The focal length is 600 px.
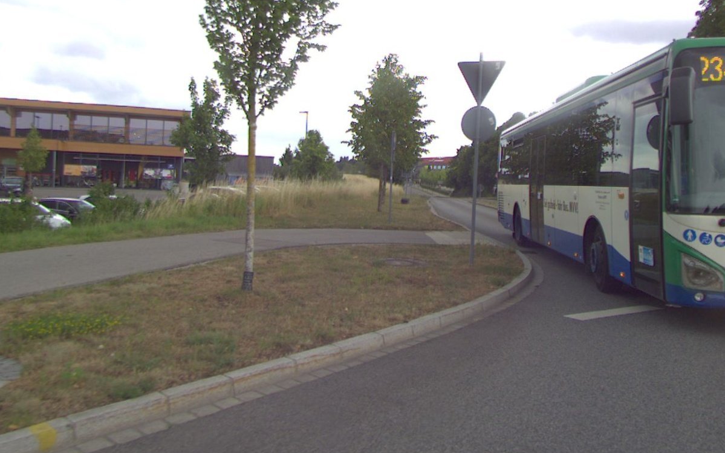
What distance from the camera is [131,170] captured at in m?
62.0

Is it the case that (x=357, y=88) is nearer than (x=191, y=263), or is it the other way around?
(x=191, y=263)

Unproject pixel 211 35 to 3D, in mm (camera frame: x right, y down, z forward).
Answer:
(-1654, -2009, 6370)

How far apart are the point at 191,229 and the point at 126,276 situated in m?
6.59

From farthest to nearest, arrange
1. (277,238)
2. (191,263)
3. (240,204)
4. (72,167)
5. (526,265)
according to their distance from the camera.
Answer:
1. (72,167)
2. (240,204)
3. (277,238)
4. (526,265)
5. (191,263)

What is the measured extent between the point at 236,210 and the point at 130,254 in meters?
8.22

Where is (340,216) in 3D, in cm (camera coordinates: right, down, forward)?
(-75, -30, 1925)

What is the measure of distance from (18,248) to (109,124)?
221 feet

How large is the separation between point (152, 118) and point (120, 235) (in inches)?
2154

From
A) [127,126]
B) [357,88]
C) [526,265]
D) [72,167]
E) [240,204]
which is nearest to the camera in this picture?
[526,265]

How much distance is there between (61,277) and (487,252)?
7.72 metres

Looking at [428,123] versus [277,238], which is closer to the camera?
[277,238]

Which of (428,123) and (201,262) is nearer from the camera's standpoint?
(201,262)

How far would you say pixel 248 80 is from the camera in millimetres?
6449

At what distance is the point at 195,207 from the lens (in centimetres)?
1727

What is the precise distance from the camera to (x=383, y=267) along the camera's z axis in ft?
31.5

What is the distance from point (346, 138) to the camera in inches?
928

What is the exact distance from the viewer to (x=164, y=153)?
57.7 meters

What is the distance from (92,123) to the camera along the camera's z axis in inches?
2789

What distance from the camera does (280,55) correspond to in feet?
22.4

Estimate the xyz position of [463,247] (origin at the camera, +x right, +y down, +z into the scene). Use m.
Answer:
(2.09, 0.41, 12.71)

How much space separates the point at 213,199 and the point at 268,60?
12088 millimetres

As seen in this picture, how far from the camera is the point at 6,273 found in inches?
298
